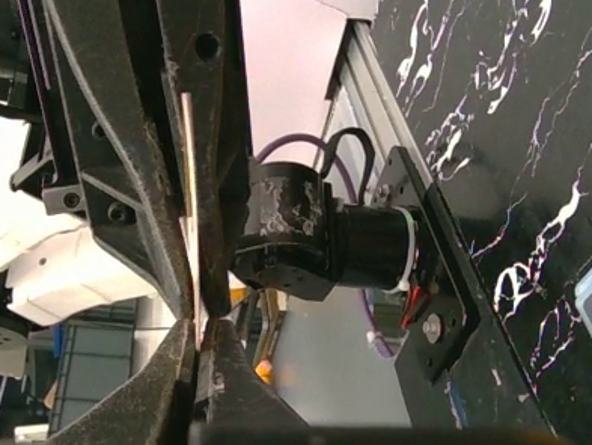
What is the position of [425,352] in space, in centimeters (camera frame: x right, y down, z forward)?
(8.9, 9.0, 45.9)

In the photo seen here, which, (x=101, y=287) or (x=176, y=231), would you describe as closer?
(x=176, y=231)

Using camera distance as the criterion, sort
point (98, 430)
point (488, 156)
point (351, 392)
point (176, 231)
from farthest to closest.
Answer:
point (351, 392)
point (488, 156)
point (176, 231)
point (98, 430)

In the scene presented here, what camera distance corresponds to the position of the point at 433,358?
0.444 meters

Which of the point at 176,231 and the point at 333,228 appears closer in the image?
the point at 176,231

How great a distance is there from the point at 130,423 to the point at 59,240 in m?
0.436

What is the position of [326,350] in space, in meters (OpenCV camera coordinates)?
(0.030, 0.136, 0.695)

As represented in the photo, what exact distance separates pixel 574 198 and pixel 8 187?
311mm

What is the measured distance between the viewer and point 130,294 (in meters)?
0.488

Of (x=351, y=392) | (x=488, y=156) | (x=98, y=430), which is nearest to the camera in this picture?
(x=98, y=430)

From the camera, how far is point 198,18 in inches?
7.44

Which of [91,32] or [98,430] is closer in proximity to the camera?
[98,430]

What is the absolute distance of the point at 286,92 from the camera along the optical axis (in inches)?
30.74

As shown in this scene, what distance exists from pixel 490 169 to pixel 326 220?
11.0 centimetres

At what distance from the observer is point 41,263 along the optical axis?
0.488 meters

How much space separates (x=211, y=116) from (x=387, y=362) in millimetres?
389

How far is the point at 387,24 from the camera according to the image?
624 mm

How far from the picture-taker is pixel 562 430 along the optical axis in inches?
12.49

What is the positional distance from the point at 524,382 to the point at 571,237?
83 millimetres

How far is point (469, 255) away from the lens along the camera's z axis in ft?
1.418

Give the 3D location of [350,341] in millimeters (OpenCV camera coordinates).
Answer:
(50, 114, 627)

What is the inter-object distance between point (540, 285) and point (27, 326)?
38.5cm

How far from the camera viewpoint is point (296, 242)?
42.9 cm
